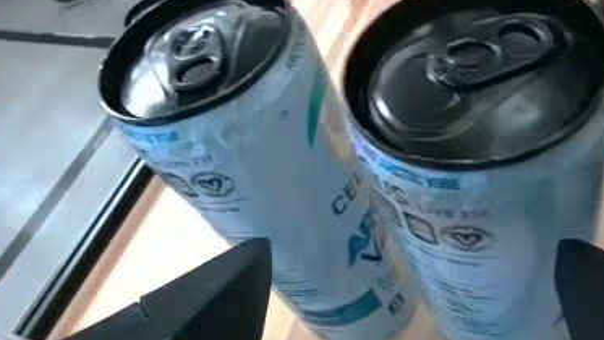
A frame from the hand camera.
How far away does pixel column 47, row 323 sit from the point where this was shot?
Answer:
around 49.7 cm
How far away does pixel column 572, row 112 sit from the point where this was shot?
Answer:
around 8.8 cm
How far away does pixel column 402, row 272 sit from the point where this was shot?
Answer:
around 21.2 cm
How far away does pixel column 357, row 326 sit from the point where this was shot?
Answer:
around 21.1 cm
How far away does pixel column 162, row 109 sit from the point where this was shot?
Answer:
around 13.3 cm
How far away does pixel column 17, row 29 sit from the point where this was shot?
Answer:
around 293.3 cm
